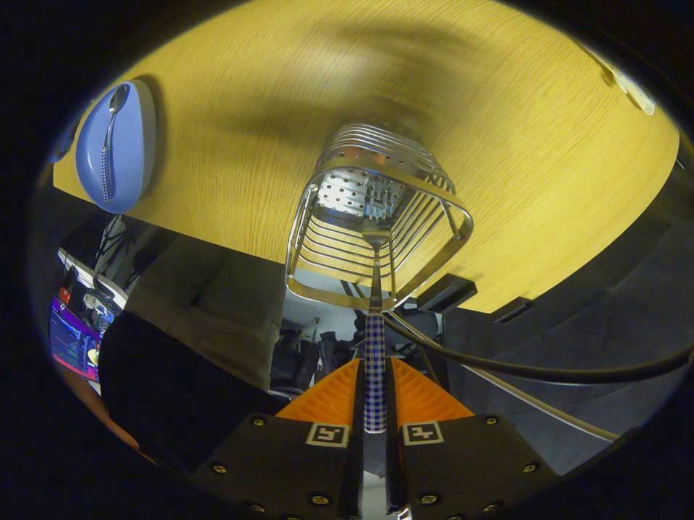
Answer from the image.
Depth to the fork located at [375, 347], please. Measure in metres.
0.127 metres.

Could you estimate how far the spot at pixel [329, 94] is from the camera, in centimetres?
13.2 centimetres.

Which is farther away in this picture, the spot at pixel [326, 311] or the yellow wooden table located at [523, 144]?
The spot at pixel [326, 311].

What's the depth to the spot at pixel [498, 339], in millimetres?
799 millimetres.

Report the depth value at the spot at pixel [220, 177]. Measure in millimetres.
193 millimetres.

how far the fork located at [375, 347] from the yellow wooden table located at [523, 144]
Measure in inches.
8.5 inches.

